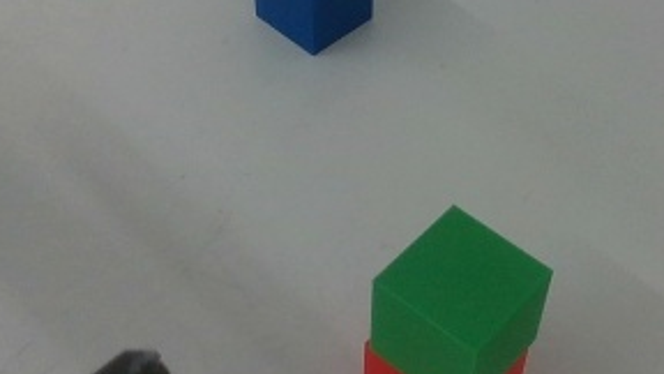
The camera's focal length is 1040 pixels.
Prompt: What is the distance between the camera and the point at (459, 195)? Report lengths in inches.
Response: 21.6in

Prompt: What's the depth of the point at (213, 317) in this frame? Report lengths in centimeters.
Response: 49.8cm

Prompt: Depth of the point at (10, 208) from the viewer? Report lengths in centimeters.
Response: 53.8cm

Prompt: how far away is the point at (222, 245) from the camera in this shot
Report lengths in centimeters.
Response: 52.4cm

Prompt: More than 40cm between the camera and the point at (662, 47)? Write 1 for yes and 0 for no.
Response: 1

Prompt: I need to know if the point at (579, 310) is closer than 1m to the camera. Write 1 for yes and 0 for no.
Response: 1

